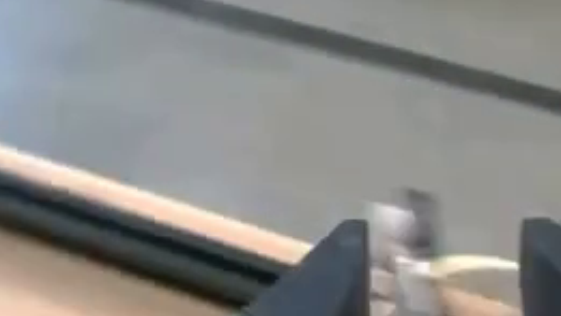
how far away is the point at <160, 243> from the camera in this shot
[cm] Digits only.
31.0
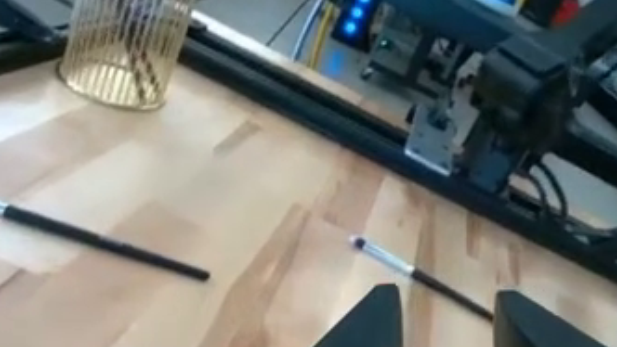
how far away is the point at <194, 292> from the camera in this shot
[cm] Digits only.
32.8
